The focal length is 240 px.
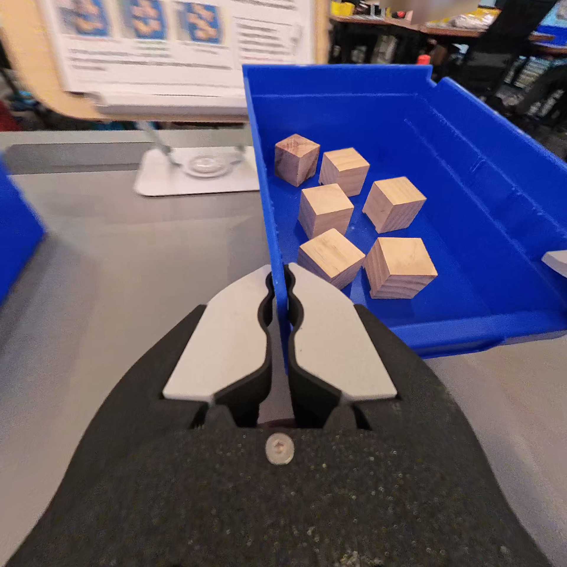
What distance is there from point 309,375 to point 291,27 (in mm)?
391

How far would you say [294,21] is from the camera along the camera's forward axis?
0.280 metres

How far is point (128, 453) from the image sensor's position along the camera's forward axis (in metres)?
0.052

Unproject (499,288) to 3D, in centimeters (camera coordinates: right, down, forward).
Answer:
(18.3, 0.4, 20.2)

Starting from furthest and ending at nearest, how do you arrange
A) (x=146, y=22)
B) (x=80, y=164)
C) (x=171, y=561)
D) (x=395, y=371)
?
(x=80, y=164) → (x=146, y=22) → (x=395, y=371) → (x=171, y=561)

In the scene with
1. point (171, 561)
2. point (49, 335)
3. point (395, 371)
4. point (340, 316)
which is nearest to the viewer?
point (171, 561)

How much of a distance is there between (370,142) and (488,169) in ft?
0.499

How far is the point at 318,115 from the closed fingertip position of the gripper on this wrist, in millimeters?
238

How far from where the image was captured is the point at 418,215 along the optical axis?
273 millimetres

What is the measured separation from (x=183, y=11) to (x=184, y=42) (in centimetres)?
2.6

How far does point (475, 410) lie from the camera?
0.210m

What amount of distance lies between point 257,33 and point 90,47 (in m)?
0.181

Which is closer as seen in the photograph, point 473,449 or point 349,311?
point 473,449

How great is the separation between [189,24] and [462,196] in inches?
13.48

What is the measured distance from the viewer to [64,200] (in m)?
0.360

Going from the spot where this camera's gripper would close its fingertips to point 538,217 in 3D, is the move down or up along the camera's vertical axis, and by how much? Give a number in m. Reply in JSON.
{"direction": "up", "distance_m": 0.039}

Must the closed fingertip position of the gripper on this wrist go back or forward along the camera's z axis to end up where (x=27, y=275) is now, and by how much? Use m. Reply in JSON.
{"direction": "forward", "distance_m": 0.127}

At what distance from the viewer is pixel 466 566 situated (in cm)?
3.6

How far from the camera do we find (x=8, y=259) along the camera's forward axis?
0.254 metres

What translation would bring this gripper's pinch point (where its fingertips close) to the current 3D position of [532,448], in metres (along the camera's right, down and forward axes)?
(0.204, 0.144, 0.051)

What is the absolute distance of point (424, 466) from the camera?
0.047m

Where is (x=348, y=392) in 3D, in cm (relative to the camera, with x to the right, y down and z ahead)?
(1.7, 2.9, 6.4)

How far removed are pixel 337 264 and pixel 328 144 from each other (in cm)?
20.8

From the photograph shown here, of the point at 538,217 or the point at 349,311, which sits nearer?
the point at 349,311

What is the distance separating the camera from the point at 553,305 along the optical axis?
16.8 cm

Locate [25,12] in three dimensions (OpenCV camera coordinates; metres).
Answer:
(-0.256, -0.269, 0.236)

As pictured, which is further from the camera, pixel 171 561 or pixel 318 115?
pixel 318 115
